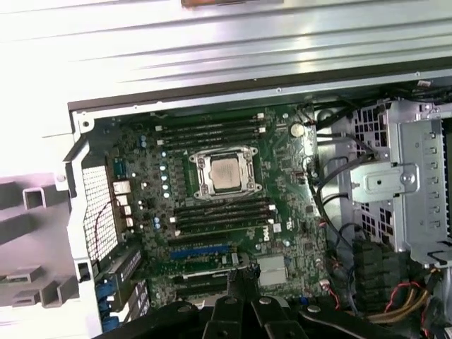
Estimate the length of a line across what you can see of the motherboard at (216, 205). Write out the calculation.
True size ~ 28.9 cm
Endpoints: (121, 212), (312, 199)
Apparent size = sqrt((312 - 121)**2 + (212 - 199)**2) = 191 px
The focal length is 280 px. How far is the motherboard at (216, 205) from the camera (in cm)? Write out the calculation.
Depth = focal length * true size / apparent size = 280 * 28.9 / 191 = 42.4 cm
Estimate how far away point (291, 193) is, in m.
0.432
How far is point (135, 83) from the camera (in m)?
0.427
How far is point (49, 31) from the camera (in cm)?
41.4
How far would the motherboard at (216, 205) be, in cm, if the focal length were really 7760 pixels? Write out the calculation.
Depth = focal length * true size / apparent size = 7760 * 28.9 / 191 = 1174.2 cm
